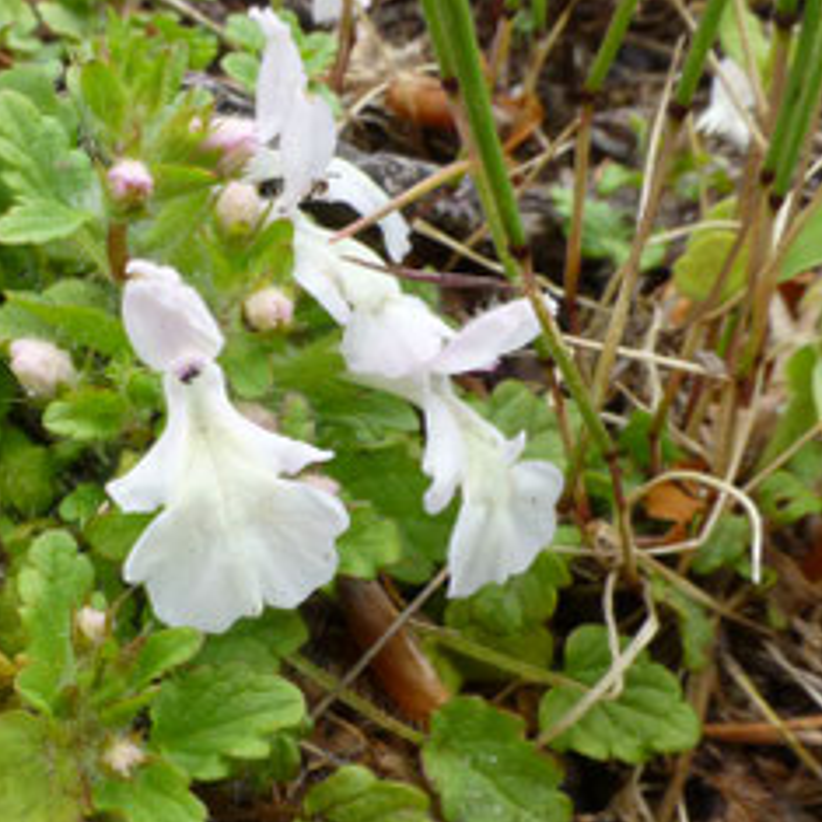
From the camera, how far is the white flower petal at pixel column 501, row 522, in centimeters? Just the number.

13.2

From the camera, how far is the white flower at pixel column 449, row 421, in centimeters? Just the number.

13.3

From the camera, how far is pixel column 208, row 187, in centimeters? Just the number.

13.6

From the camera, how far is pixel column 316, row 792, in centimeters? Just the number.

13.3

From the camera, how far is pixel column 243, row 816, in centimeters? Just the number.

13.5

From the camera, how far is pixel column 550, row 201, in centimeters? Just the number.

17.8

